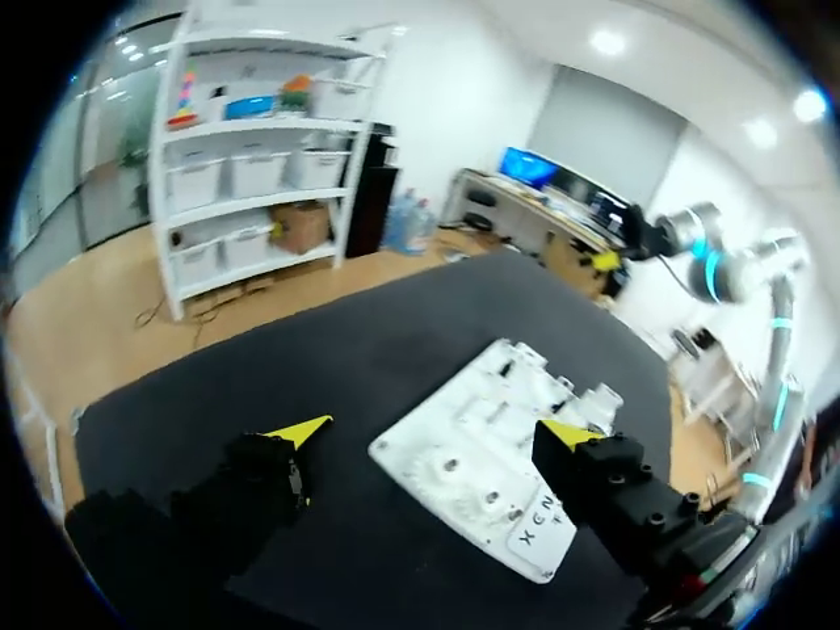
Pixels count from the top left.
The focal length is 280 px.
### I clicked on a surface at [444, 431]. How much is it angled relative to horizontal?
1°.

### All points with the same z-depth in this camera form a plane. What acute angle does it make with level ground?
54°.

